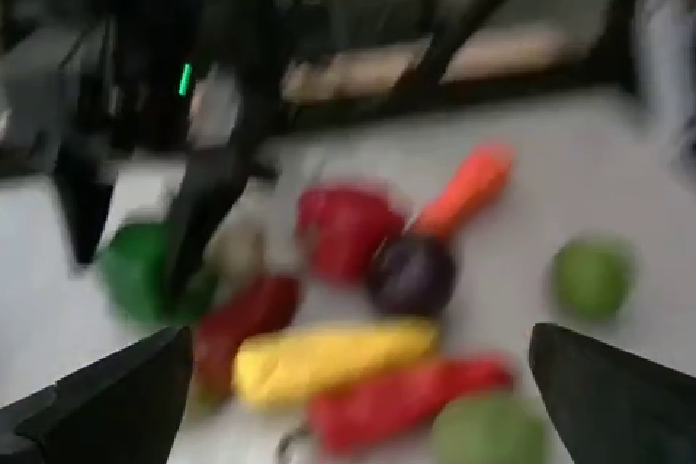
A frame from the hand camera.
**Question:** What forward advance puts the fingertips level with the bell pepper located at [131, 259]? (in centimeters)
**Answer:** The bell pepper located at [131, 259]: 18.1 centimeters.

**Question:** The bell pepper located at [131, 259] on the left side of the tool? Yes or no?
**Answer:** yes

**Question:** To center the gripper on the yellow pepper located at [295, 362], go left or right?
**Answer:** Left, that's it.

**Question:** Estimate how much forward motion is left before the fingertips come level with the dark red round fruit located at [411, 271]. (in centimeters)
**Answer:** About 15.9 centimeters along the axis.

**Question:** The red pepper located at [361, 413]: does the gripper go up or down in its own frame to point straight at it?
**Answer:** Move the gripper down.

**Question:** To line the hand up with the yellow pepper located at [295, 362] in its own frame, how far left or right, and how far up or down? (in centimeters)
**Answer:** Shift 2.3 centimeters left and 8.4 centimeters down.

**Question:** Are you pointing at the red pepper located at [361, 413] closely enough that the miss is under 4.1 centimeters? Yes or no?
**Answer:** no

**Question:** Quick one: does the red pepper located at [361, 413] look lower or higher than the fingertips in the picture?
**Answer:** The red pepper located at [361, 413] is lower in the picture.

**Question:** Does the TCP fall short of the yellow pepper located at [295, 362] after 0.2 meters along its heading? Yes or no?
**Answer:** no

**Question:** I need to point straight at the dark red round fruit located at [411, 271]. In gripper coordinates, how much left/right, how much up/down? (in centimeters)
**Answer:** Shift 4.3 centimeters right and 4.0 centimeters down.

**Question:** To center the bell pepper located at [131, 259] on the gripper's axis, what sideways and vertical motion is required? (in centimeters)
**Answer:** Shift 12.8 centimeters left and 4.1 centimeters down.

